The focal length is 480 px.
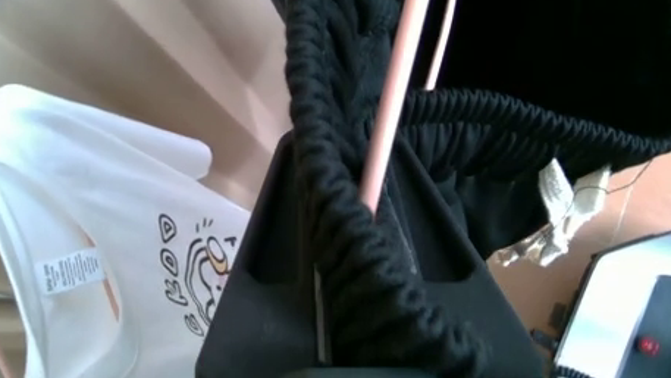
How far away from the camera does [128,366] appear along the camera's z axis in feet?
1.213

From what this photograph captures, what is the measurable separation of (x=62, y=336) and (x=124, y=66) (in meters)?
0.406

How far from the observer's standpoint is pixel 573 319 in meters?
0.969

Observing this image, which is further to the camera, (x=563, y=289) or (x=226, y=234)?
(x=563, y=289)

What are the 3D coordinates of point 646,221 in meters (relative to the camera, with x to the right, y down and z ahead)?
(0.760, 0.077, 1.222)

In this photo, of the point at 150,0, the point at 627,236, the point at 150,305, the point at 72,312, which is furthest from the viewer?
the point at 627,236

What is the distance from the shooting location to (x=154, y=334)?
421 mm

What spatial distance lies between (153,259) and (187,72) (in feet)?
1.190

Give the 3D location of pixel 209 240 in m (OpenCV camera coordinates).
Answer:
(-0.163, 0.065, 0.612)

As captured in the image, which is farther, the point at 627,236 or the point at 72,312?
the point at 627,236

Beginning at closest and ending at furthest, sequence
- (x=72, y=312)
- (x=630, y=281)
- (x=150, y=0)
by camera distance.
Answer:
(x=72, y=312) < (x=150, y=0) < (x=630, y=281)

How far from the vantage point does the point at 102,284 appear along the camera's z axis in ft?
1.236

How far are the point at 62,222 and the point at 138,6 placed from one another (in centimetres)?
35.2

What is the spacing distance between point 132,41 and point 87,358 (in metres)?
0.427

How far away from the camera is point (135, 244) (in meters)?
0.450

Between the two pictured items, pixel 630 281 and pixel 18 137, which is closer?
pixel 18 137

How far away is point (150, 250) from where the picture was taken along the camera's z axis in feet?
1.557

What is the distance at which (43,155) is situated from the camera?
1.179ft

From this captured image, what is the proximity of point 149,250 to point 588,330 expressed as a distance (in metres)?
0.846

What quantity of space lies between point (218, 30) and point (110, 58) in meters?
0.213

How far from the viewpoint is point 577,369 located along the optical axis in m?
0.939

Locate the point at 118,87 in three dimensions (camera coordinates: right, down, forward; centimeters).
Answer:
(-29.4, -13.7, 62.2)

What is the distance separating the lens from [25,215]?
12.88 inches
